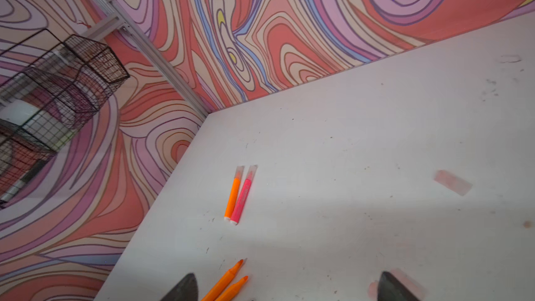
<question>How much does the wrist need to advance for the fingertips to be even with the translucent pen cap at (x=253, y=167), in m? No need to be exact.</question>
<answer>Estimated 0.39 meters.</answer>
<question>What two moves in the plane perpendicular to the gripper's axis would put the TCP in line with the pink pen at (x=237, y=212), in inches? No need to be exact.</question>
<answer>It's 4 inches left and 8 inches down.</answer>
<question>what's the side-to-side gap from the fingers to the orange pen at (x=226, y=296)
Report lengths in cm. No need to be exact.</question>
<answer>10 centimeters left, roughly.</answer>
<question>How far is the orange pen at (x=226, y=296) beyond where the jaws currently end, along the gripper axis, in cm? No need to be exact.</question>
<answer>The orange pen at (x=226, y=296): 15 centimeters.</answer>
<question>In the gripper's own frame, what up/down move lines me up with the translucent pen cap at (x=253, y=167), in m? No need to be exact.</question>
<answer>Move 0.14 meters down.</answer>
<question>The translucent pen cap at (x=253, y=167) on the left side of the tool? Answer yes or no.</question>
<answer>yes</answer>
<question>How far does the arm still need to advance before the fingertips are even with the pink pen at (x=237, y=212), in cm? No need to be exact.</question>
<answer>Approximately 29 centimeters.</answer>
